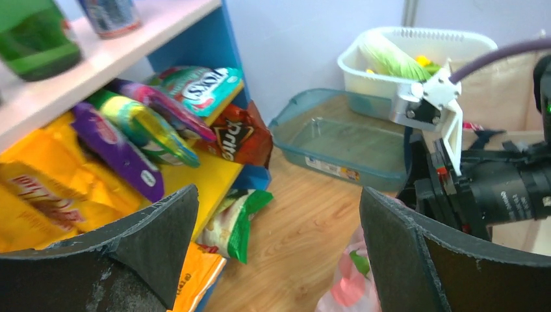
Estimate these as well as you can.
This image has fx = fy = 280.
[request] Report the depth value at pixel (327, 74). Answer in cm.
[reply] ~86.5 cm
[request] Report the depth value at pixel (293, 220). Answer in cm.
[reply] ~58.3 cm
[request] Report the depth value at pixel (352, 158). Answer in cm.
[reply] ~68.1 cm
[request] Report the depth value at pixel (386, 296). Answer in cm.
[reply] ~11.1 cm
[request] Report the depth value at pixel (140, 112). Answer in cm.
[reply] ~25.6 cm
[request] Report the depth value at pixel (54, 88). Answer in cm.
[reply] ~24.1 cm
